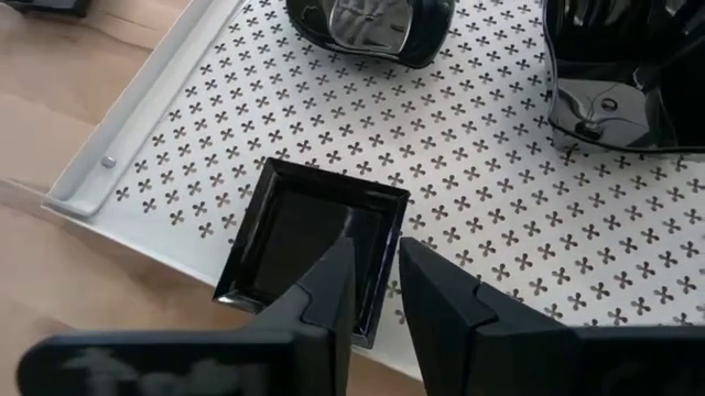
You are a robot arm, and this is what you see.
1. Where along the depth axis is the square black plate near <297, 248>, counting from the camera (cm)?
14.8 cm
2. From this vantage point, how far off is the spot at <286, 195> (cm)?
15.7 cm
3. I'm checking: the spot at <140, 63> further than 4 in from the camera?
yes
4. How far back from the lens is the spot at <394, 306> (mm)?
148 mm
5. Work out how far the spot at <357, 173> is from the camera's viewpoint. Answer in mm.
171 mm
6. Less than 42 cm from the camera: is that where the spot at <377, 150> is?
yes
